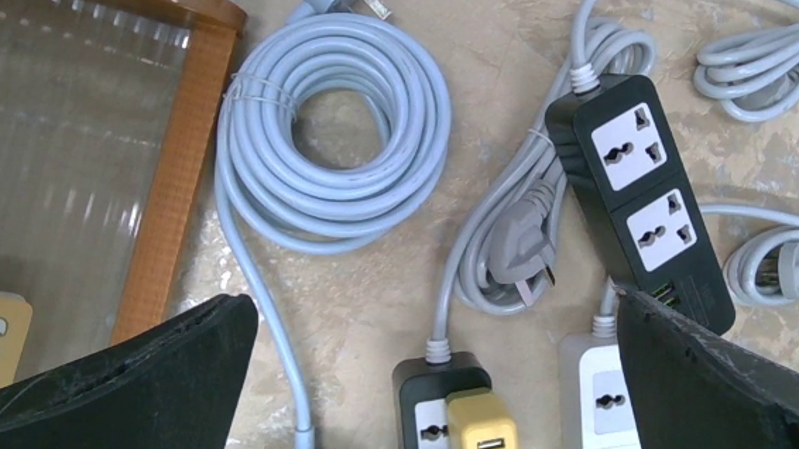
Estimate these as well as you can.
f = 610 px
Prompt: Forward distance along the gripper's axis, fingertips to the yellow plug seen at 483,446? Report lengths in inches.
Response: 0.8

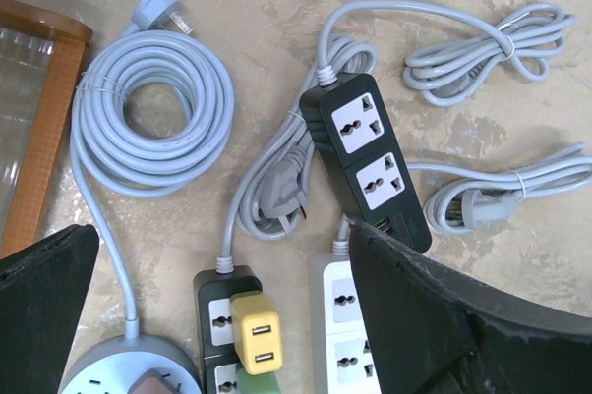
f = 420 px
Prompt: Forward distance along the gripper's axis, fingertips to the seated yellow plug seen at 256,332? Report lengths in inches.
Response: 0.8

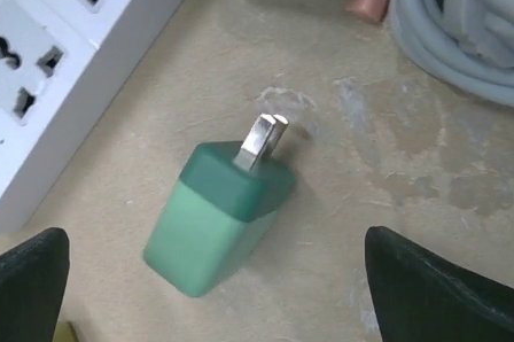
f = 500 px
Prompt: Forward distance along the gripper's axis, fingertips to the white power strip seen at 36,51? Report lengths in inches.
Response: 2.6

